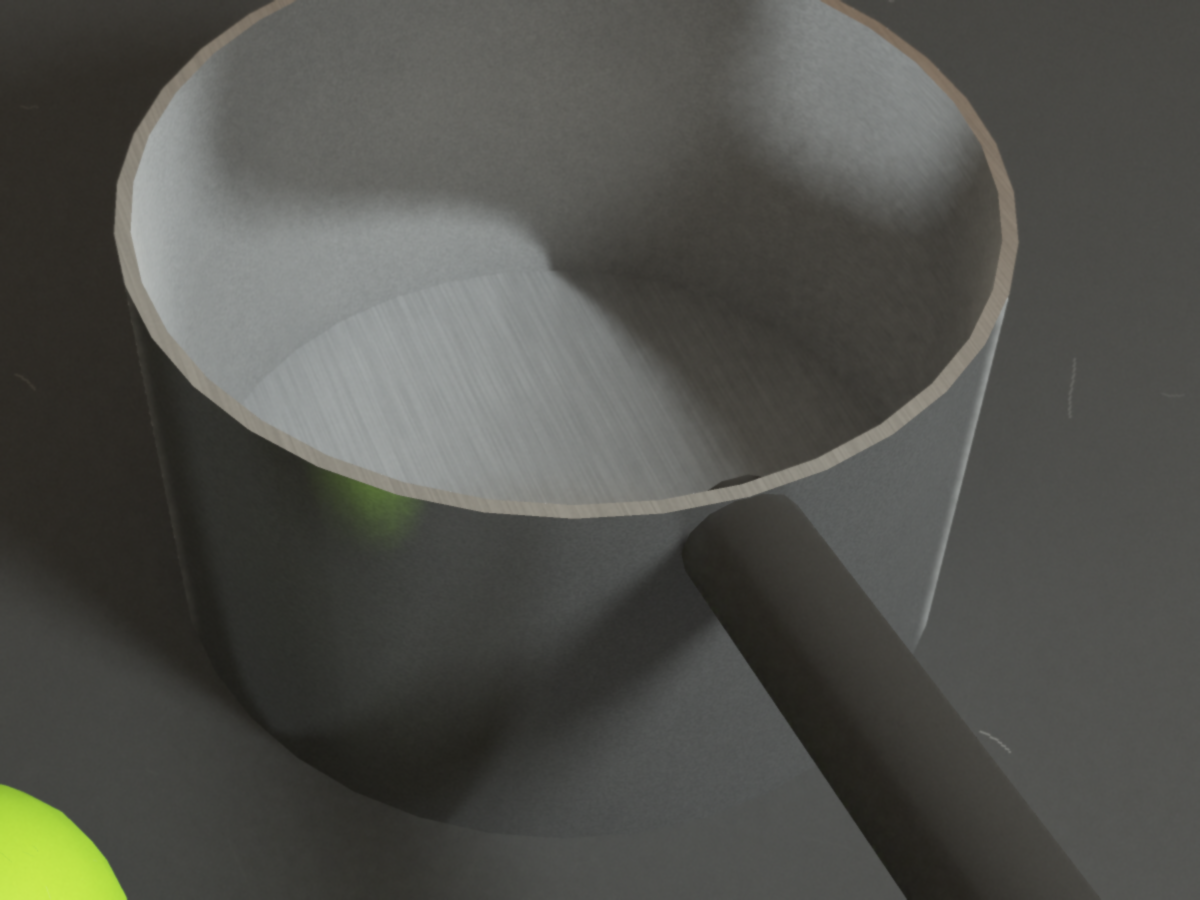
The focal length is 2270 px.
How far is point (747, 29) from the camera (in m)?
0.491
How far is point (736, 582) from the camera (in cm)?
36.6
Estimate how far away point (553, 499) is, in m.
0.498
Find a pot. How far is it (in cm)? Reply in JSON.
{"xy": [582, 352], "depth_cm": 53.1}
